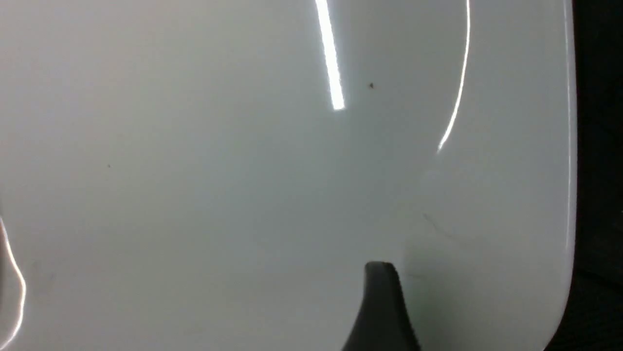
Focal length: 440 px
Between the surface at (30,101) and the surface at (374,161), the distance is 0.138 m.
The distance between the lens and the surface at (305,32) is 0.135 m.
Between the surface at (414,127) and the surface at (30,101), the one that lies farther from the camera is the surface at (30,101).
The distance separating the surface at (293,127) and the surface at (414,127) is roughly 0.038 m.
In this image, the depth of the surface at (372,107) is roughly 0.133 m.
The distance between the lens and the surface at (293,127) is 0.143 m.
